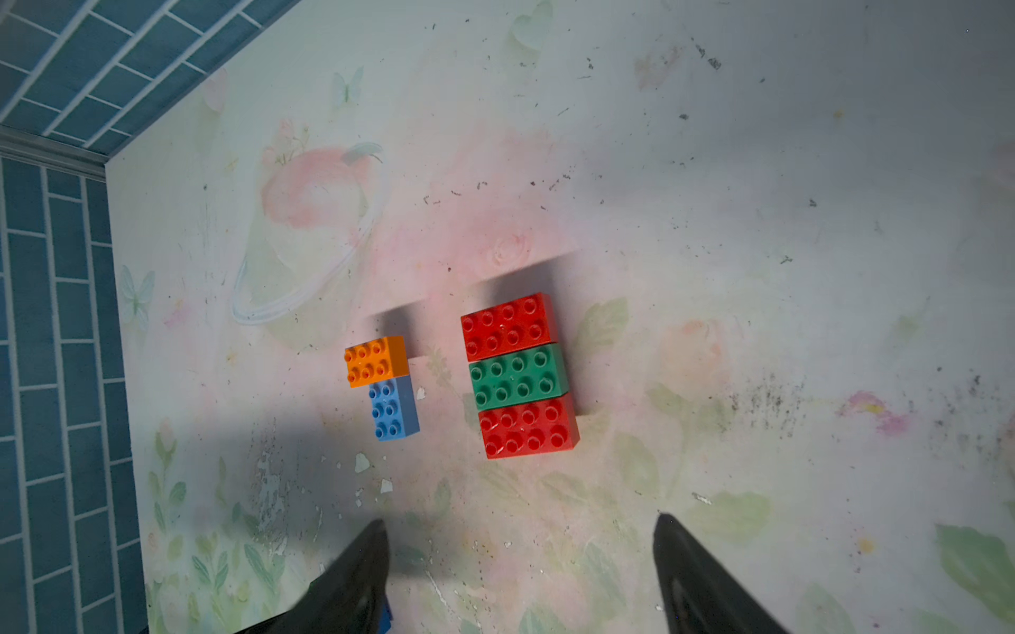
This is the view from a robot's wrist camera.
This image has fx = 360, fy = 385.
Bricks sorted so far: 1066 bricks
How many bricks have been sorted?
1066 bricks
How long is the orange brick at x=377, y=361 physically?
2.1 inches.
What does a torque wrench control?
How tightly a fastener is turned
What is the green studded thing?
It is a green toy building brick.
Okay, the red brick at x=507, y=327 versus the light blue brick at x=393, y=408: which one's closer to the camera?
The red brick.
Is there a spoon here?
No, there is no spoon in view.
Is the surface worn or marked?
Yes, it has many marks.
